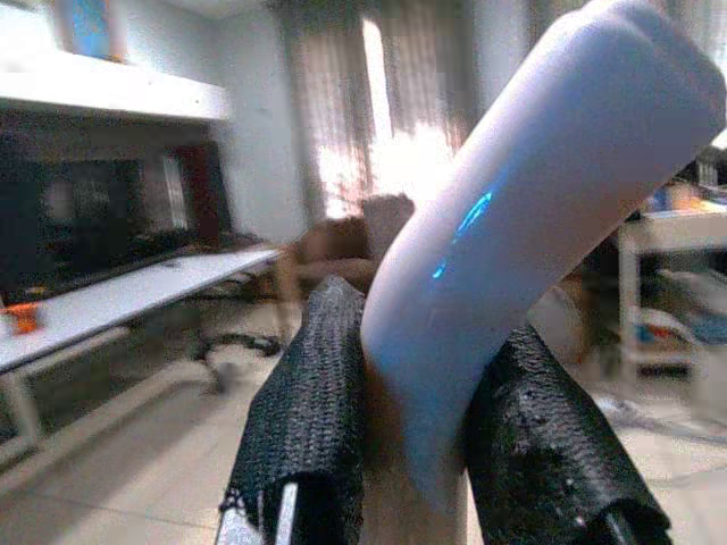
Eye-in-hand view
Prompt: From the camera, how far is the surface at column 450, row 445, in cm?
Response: 7.3 centimetres.

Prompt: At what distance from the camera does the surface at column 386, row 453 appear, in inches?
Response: 2.9 inches.

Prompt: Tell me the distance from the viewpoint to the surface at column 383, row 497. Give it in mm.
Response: 78 millimetres.

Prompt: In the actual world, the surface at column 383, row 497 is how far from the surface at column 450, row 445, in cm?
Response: 1.6 centimetres.

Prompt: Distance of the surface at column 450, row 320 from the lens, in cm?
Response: 6.5 centimetres.

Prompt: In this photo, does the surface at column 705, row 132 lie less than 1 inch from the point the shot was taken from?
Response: No.

